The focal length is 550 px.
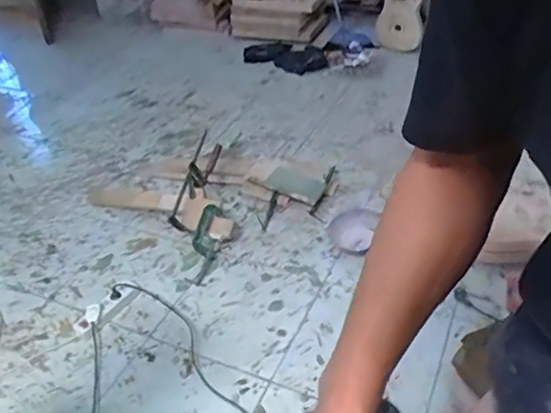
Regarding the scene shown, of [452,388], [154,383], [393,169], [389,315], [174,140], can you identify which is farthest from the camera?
[174,140]

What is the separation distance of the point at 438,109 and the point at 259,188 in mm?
1622

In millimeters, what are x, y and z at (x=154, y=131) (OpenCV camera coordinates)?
(-563, -350, 2555)

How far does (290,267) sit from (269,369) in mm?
378

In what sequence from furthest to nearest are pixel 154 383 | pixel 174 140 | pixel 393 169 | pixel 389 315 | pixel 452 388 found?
pixel 174 140, pixel 393 169, pixel 154 383, pixel 452 388, pixel 389 315

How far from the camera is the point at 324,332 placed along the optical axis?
1593 mm

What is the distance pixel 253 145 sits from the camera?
2367 mm

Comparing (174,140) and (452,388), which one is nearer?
(452,388)

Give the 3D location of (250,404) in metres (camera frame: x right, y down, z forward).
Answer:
(-0.064, 0.502, 1.422)

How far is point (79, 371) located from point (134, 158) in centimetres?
104.6

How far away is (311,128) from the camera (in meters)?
2.483

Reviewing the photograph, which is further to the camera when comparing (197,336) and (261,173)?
(261,173)

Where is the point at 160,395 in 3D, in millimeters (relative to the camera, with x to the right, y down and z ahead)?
(-296, 489, 1446)

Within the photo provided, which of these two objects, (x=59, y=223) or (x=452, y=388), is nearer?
(x=452, y=388)

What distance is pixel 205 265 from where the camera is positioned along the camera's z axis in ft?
5.878

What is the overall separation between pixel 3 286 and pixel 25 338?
0.236 meters

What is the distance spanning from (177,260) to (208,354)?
0.389 metres

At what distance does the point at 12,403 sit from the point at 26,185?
97.6cm

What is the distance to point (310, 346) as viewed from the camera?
154.8cm

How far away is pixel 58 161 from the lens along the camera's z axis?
2.301 m

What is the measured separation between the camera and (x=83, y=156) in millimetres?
2346

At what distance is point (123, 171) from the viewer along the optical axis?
223.8cm

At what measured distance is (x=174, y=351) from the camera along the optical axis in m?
1.546
